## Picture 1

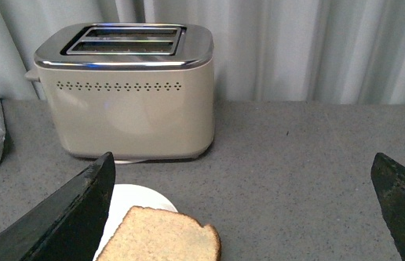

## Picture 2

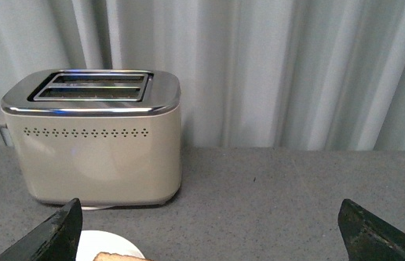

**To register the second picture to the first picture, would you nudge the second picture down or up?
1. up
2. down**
1

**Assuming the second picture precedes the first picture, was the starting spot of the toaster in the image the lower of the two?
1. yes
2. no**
1

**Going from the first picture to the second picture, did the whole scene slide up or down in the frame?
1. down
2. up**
1

